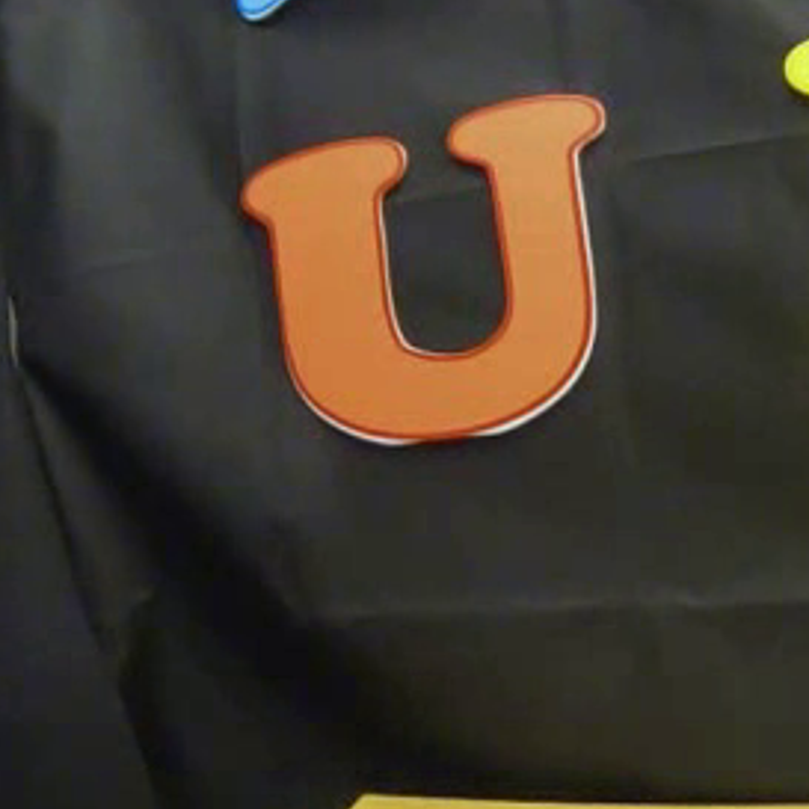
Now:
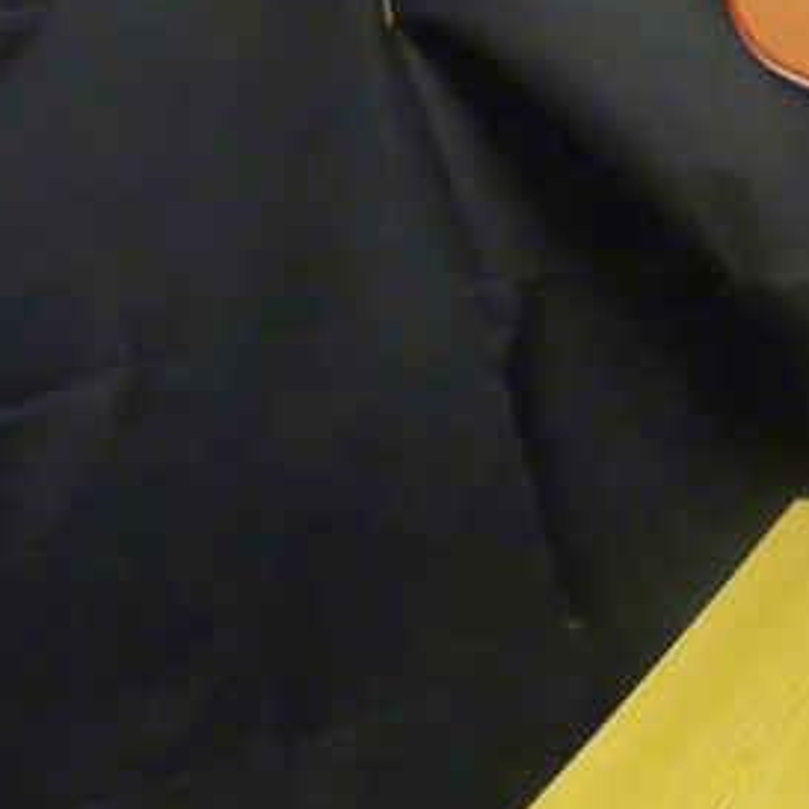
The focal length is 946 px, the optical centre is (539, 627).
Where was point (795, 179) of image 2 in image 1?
[330, 520]
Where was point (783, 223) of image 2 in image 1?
[322, 560]
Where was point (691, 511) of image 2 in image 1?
[279, 797]
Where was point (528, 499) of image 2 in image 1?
[151, 783]
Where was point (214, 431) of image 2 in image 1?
out of view
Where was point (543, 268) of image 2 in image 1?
[142, 590]
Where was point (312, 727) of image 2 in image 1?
out of view
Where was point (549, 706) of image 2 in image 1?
out of view
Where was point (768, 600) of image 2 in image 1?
out of view
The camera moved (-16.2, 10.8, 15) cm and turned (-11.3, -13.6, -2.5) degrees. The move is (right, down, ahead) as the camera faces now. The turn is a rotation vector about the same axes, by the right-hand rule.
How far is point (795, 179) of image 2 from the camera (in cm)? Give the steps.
Same point in image 1: (330, 520)
Lens distortion: too large to triangulate
Estimated depth ≈ 57.7 cm
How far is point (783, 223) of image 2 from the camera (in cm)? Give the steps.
Same point in image 1: (322, 560)
Lens distortion: too large to triangulate
Estimated depth ≈ 59.8 cm
